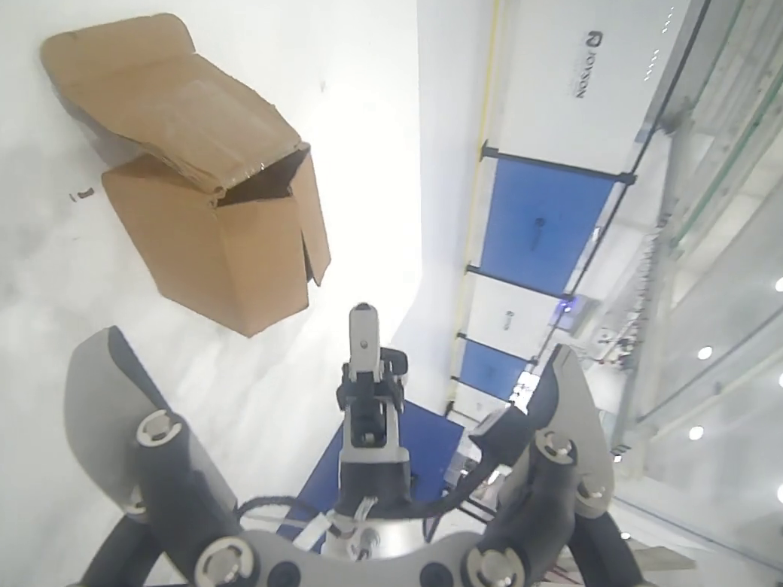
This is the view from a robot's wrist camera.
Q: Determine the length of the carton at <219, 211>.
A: Approx. 16.4 centimeters.
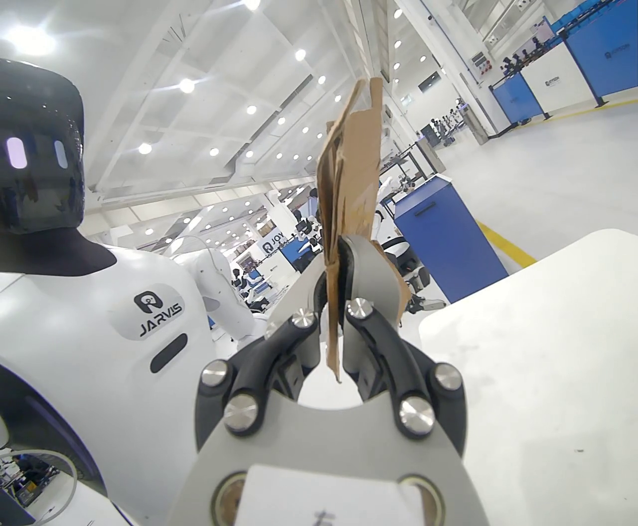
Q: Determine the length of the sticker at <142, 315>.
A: Approx. 9.5 centimeters.
